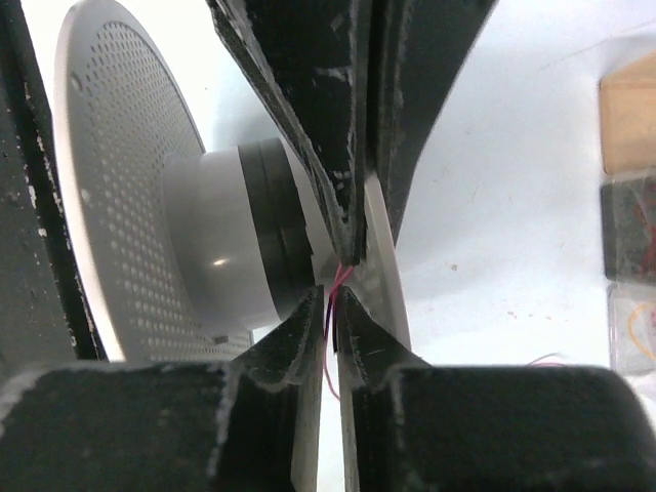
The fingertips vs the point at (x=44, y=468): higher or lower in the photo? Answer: higher
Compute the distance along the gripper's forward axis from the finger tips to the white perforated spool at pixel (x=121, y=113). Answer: 2.5 centimetres
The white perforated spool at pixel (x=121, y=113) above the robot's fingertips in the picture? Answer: yes
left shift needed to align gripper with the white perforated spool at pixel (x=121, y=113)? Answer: yes
